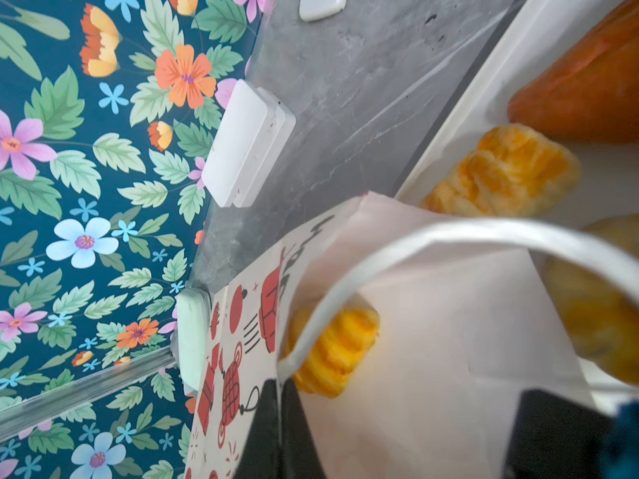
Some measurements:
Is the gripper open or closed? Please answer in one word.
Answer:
Open
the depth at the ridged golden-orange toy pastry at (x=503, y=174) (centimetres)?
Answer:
18.5 centimetres, roughly.
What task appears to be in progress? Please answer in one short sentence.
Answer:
Bread and pastry items appear to be being packed into a paper bag.
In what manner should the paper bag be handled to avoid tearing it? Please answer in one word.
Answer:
Gently
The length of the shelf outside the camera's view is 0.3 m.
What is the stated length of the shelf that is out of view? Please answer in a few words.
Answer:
0.3 m
